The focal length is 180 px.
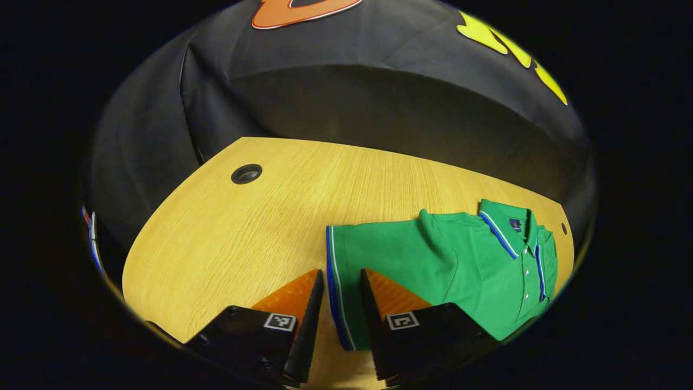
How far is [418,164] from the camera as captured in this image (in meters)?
0.289

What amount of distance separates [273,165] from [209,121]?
1.023 feet

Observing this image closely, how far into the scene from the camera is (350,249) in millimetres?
157

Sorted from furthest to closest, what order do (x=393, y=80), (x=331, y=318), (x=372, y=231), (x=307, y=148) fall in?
(x=307, y=148) > (x=393, y=80) > (x=372, y=231) > (x=331, y=318)

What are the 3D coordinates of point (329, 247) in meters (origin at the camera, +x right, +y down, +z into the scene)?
(-0.014, 0.050, 0.155)

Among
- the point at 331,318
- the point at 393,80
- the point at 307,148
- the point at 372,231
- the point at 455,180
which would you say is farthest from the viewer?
the point at 307,148

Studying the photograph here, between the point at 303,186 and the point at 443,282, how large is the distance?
0.209 metres

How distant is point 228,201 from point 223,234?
0.199 ft

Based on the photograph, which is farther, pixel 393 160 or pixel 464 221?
pixel 393 160

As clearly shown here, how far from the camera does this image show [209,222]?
164mm

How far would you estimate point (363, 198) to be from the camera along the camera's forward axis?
216mm

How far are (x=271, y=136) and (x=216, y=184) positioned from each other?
194mm

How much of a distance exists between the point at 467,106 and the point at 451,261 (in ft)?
0.896

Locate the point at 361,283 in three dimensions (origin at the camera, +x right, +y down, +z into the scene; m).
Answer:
(0.014, 0.077, 0.126)

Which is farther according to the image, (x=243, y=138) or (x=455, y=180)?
(x=243, y=138)

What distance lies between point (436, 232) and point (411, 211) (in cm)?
4.6

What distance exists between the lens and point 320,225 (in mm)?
181

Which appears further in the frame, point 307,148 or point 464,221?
point 307,148

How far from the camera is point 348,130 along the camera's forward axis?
11.98 inches

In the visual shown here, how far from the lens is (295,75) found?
8.73 inches

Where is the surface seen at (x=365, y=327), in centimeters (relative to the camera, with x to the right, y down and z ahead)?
(1.6, 11.0, 9.6)

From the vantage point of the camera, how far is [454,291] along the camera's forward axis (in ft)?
0.385

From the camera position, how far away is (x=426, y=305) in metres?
0.076
